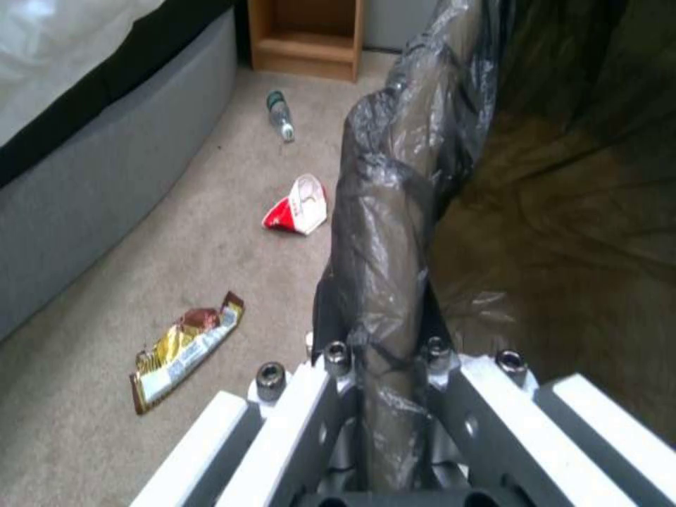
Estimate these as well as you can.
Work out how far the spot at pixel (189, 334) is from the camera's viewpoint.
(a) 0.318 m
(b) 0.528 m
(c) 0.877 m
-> (b) 0.528 m
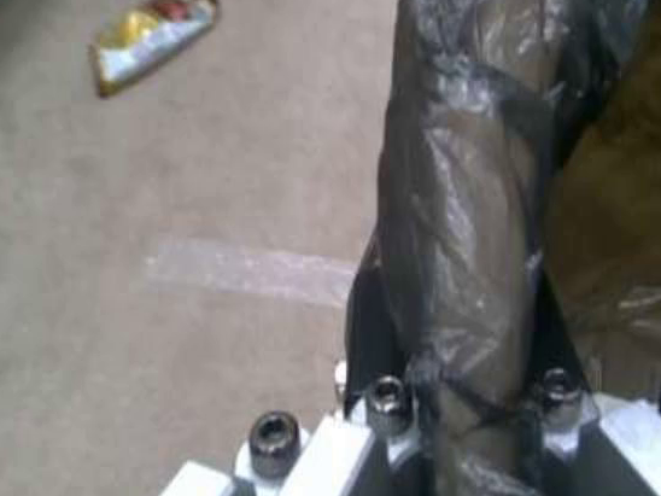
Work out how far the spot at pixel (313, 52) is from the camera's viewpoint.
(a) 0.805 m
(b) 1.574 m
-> (a) 0.805 m
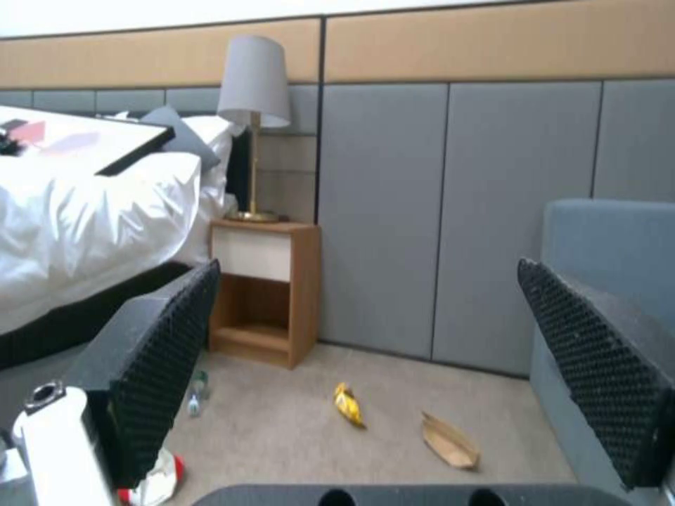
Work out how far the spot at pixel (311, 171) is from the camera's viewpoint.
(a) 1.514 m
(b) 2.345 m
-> (a) 1.514 m
